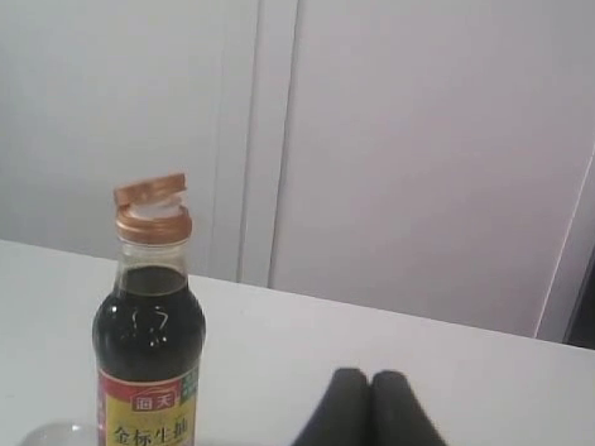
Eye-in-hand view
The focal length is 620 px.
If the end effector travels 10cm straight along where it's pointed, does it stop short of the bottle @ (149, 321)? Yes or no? yes
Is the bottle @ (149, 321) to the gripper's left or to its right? left
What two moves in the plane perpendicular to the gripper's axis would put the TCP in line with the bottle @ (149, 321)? left: 12.5cm, down: 9.3cm
